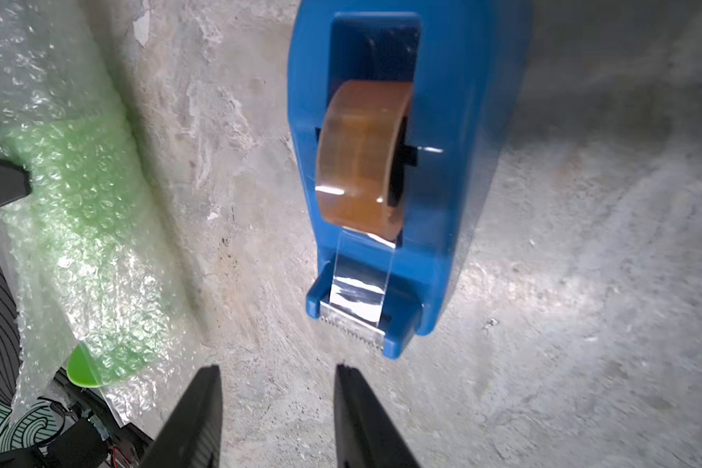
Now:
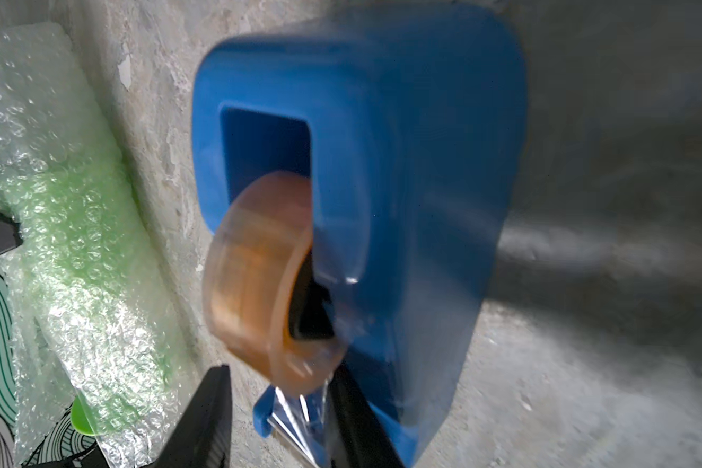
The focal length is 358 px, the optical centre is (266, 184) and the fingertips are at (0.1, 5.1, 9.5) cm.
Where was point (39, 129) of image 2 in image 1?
[59, 75]
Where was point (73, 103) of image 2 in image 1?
[85, 55]
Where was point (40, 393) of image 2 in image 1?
[42, 345]
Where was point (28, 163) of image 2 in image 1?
[47, 109]
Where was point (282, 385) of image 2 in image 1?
[386, 230]
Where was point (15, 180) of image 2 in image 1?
[30, 126]
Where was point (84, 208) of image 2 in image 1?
[97, 158]
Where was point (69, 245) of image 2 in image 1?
[81, 194]
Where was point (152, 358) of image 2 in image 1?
[159, 305]
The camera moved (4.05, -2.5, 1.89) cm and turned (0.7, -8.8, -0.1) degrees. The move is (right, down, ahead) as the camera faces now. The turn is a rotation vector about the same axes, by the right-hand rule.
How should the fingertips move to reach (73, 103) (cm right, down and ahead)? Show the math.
Match in image 1: (85, 55)
Lens distortion: small
With the camera's turn undone = (85, 55) rotated by (-0.7, 8.8, 0.1) degrees = (150, 67)
Disparity in x = 150 - 73 = 77 px
Pixels from centre = 150 - 266 = -116 px
Depth = (focal length * move right - pixels from centre * move ahead) / disparity = (358 * 4.05 - (-116) * 1.89) / 77 = (1449.9 - (-219.24)) / 77 = 1669.14 / 77 = 21.7 cm
Right of the camera ≈ -11.8 cm
Down from the camera ≈ -4.7 cm
Offset = (right, down, depth) - fingertips = (-11.8, -4.7, 21.7) - (0.1, 5.1, 9.5) = (-11.9, -9.8, 12.2) cm
Between the fingers? no
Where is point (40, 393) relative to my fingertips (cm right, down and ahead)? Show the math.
Match in image 1: (42, 345)
Lens distortion: small
With the camera's turn undone = (42, 345) rotated by (-0.7, 8.8, 0.1) degrees = (111, 337)
Disparity in x = 111 - 40 = 71 px
Pixels from centre = 111 - 266 = -155 px
Depth = (focal length * move right - pixels from centre * move ahead) / disparity = (358 * 4.05 - (-155) * 1.89) / 71 = (1449.9 - (-292.95)) / 71 = 1742.85 / 71 = 24.5 cm
Right of the camera ≈ -15.6 cm
Down from the camera ≈ 13.4 cm
Offset = (right, down, depth) - fingertips = (-15.6, 13.4, 24.5) - (0.1, 5.1, 9.5) = (-15.7, 8.3, 15.0) cm
Between the fingers? no
